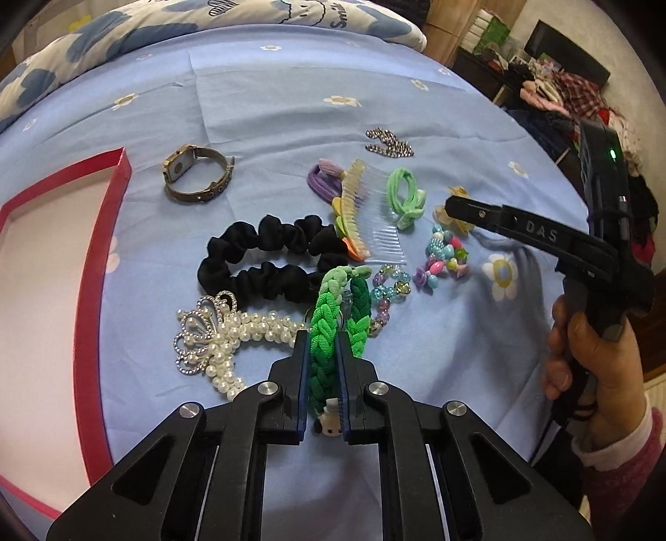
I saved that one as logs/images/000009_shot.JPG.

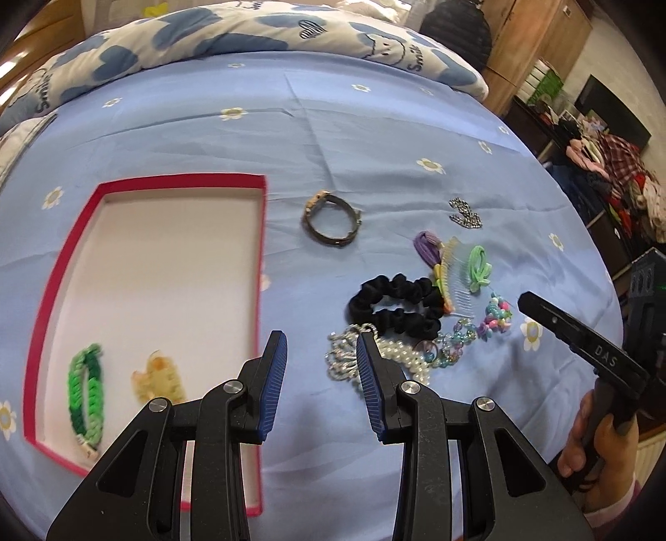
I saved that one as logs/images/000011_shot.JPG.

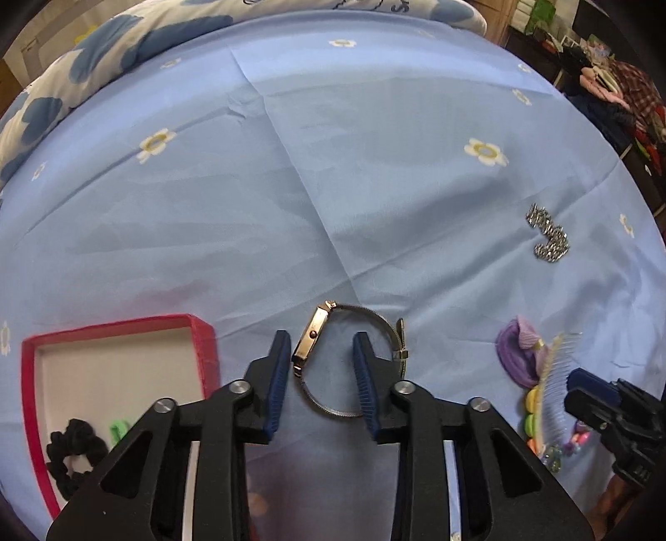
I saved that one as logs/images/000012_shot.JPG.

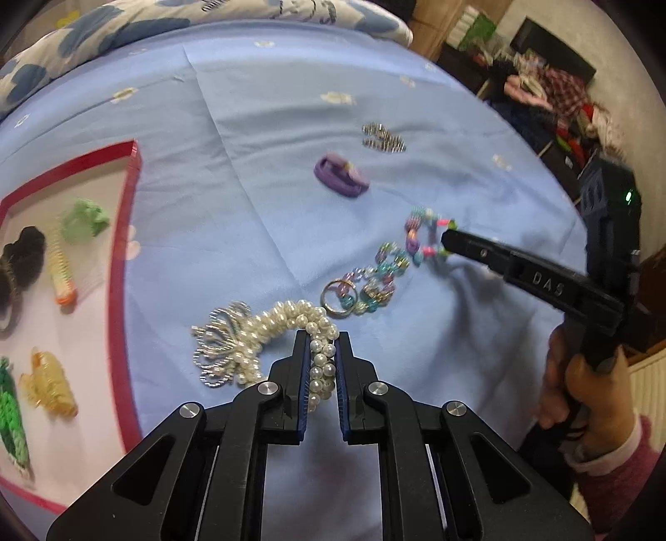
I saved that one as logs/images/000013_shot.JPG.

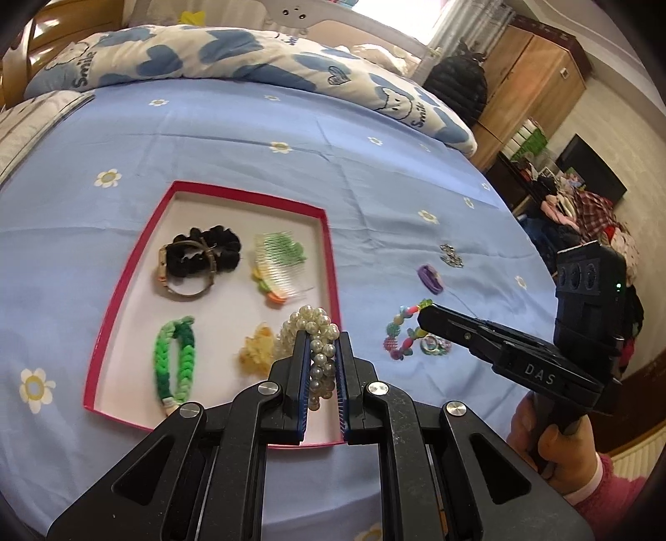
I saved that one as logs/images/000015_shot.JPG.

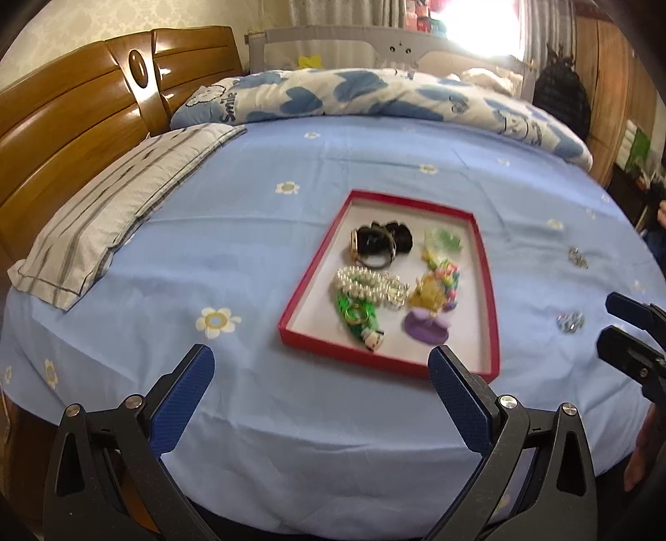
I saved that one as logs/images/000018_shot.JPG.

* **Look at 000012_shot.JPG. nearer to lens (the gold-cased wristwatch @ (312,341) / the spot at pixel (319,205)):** The gold-cased wristwatch @ (312,341).
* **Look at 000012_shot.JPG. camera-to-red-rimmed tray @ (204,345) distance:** 11.4 centimeters.
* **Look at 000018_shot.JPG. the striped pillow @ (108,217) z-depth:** 36.1 centimeters.
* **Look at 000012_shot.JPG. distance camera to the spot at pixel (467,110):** 22.6 centimeters.
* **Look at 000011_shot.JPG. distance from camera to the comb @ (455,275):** 26.0 centimeters.
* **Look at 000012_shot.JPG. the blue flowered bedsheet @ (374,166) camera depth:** 17.9 centimeters.
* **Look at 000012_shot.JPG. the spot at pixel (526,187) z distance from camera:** 18.3 centimeters.
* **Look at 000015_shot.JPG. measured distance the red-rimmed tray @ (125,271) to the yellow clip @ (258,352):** 14.8 centimeters.
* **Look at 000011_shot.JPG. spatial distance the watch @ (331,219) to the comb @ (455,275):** 15.1 centimeters.
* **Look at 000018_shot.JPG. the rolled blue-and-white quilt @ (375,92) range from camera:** 75.0 centimeters.
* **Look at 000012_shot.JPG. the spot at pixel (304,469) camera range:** 10.6 centimeters.
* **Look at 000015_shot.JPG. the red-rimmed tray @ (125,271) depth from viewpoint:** 18.9 centimeters.
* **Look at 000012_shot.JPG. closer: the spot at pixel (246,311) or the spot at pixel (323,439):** The spot at pixel (323,439).
